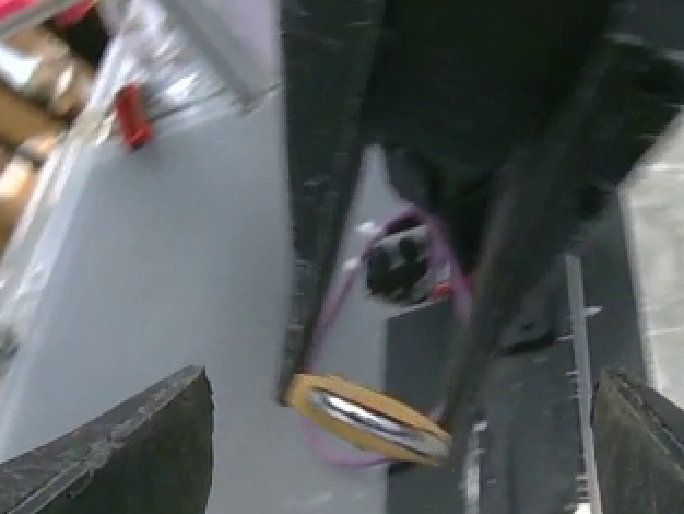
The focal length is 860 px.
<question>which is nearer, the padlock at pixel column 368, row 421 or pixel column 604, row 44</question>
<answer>Pixel column 604, row 44.</answer>
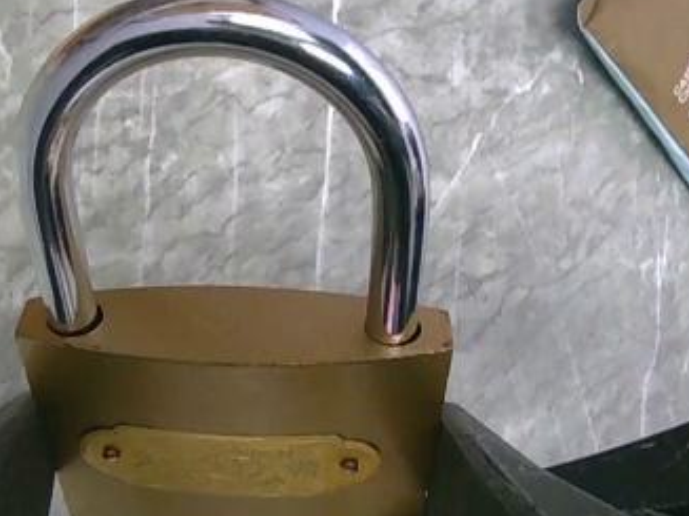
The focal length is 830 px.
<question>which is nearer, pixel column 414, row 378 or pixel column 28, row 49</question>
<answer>Pixel column 414, row 378.</answer>
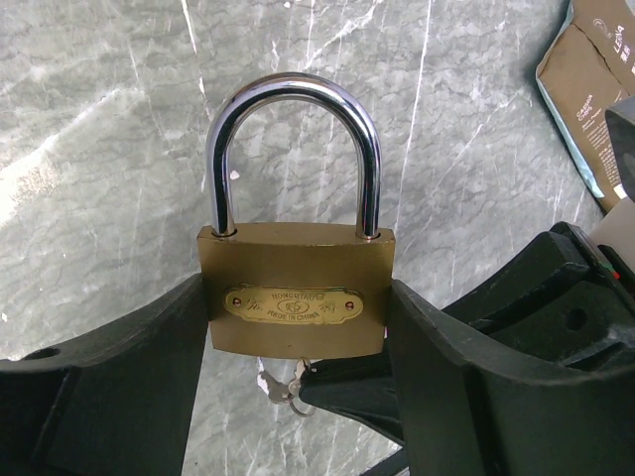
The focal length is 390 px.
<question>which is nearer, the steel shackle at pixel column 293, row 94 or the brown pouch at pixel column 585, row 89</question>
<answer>The steel shackle.</answer>
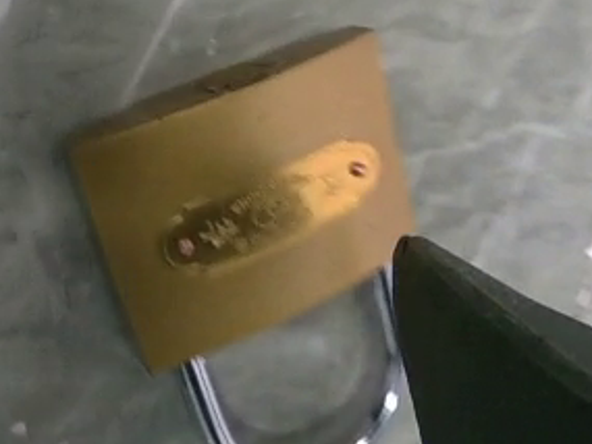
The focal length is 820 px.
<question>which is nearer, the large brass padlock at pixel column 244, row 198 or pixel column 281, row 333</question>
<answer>The large brass padlock at pixel column 244, row 198.</answer>
